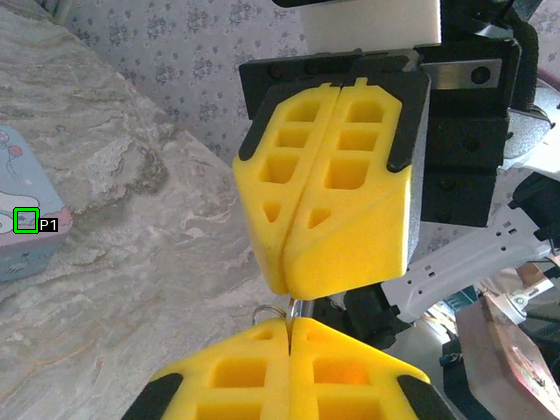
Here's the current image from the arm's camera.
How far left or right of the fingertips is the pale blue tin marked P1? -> Left 218 mm
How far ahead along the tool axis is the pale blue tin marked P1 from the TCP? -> About 180 mm
